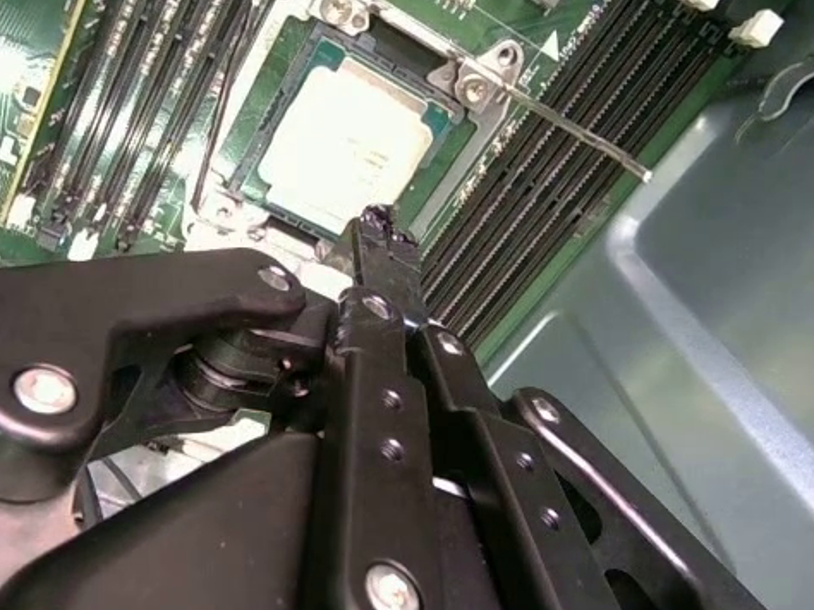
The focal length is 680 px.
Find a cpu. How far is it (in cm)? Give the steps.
Position in the image: (351, 148)
Endpoints: (304, 219), (387, 80)
Size in pixels = sqrt((387 - 304)^2 + (219 - 80)^2) = 162 px
Actual size: about 4.9 cm
Depth = focal length * actual size / size in pixels = 680 * 4.9 / 162 = 20.6 cm
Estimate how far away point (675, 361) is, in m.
0.181
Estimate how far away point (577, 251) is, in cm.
23.2
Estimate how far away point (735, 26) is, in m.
0.180
